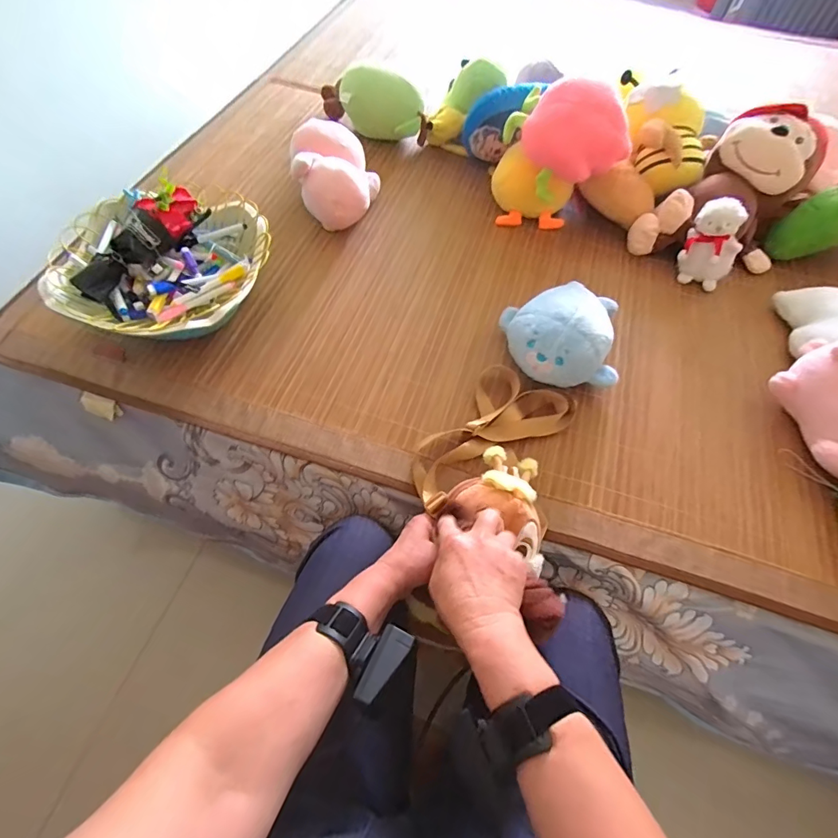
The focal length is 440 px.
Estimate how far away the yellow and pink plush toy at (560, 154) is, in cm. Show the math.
Opposite edges: (618, 93), (494, 223)
True size ~ 31.6 cm
Size in the image = sqrt((618 - 494)**2 + (223 - 93)**2) = 180 px
Distance from the camera = focal length * true size / size in the image = 440 * 31.6 / 180 = 77.2 cm
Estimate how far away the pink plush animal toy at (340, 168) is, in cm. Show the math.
Opposite edges: (305, 121), (358, 221)
True size ~ 20.2 cm
Size in the image = sqrt((358 - 305)**2 + (221 - 121)**2) = 113 px
Distance from the camera = focal length * true size / size in the image = 440 * 20.2 / 113 = 78.7 cm
